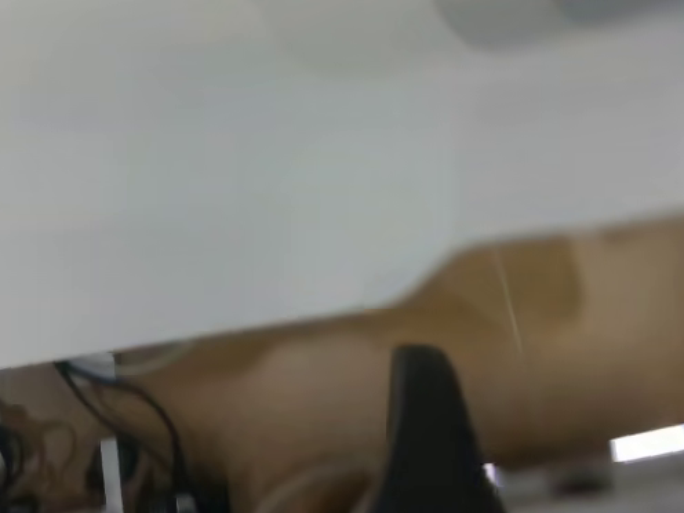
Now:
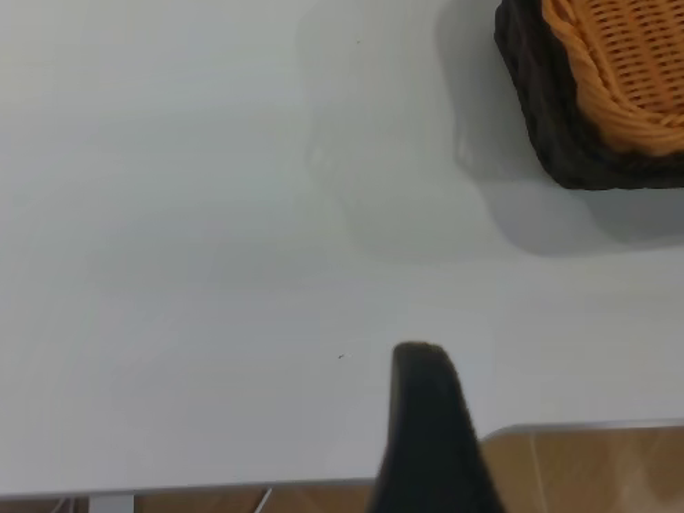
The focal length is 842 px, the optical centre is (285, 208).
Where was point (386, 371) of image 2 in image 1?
[334, 197]
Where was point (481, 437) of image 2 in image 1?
[438, 256]
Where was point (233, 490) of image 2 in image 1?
[187, 334]
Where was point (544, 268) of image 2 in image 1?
[495, 64]
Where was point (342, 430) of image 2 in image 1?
[292, 263]
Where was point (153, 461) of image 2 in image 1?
[100, 317]
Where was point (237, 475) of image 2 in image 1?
[189, 320]
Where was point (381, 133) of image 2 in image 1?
out of view
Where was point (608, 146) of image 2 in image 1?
out of view
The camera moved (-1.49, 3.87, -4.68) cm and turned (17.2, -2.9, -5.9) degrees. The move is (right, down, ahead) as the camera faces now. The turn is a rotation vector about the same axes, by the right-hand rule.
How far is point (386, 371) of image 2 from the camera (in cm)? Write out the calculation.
In image 1: (334, 197)
Lens distortion: small
Corrected for the turn = (334, 197) rotated by (-17.2, 2.9, 5.9) degrees = (368, 465)
Disparity in y = 465 − 371 = 94 px
Pixels from centre = 465 − 208 = 257 px
Depth = (focal length × move down − pixels from centre × move ahead) ÷ disparity = (842 × 3.87 − 257 × (-4.68)) ÷ 94 = (3258.54 − (-1202.76)) ÷ 94 = 4461.3 ÷ 94 = 47.5 cm
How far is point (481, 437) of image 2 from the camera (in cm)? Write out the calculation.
In image 1: (438, 256)
Lens distortion: small
Corrected for the turn = (438, 256) rotated by (-17.2, 2.9, 5.9) degrees = (475, 544)
Disparity in y = 544 − 437 = 107 px
Pixels from centre = 544 − 208 = 336 px
Depth = (focal length × move down − pixels from centre × move ahead) ÷ disparity = (842 × 3.87 − 336 × (-4.68)) ÷ 107 = (3258.54 − (-1572.48)) ÷ 107 = 4831.02 ÷ 107 = 45.1 cm
